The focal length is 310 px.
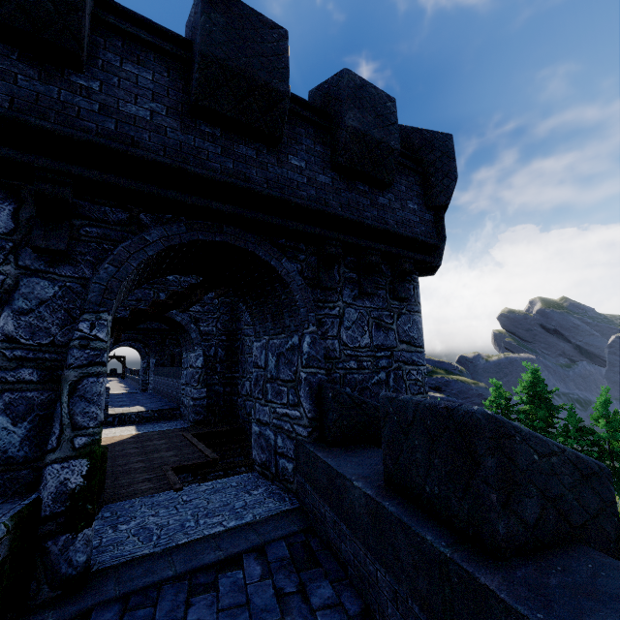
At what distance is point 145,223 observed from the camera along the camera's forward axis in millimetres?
4301

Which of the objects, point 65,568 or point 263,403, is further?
point 263,403

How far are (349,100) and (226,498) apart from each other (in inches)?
285

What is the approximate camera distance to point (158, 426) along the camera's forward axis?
1162 centimetres

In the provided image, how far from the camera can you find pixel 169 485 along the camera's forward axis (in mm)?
5855

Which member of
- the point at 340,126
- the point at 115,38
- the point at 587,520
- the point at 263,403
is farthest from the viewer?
the point at 263,403

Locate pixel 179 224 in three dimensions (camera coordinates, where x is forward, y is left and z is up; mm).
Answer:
(4469, 1878, 1236)

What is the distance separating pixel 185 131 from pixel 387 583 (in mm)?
5638

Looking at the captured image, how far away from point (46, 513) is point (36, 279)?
2516 mm

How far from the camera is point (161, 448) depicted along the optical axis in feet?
28.1

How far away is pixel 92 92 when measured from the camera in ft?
12.3

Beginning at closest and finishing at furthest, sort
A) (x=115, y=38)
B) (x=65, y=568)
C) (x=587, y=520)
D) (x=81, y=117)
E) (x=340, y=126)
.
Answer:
1. (x=587, y=520)
2. (x=65, y=568)
3. (x=81, y=117)
4. (x=115, y=38)
5. (x=340, y=126)

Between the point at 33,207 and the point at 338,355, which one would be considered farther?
the point at 338,355

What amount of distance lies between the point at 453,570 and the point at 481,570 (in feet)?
0.59

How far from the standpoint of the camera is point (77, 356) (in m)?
3.51

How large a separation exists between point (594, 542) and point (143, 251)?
5267mm

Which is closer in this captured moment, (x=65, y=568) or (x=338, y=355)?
(x=65, y=568)

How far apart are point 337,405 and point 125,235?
151 inches

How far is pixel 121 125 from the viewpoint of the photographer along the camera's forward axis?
387 centimetres

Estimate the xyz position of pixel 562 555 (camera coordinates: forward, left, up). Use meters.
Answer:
(1.99, -1.62, -1.57)

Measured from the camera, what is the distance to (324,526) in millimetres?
3998

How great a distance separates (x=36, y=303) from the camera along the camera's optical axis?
3541 mm

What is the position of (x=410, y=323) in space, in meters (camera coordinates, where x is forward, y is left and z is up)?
(7.02, -2.27, -0.30)
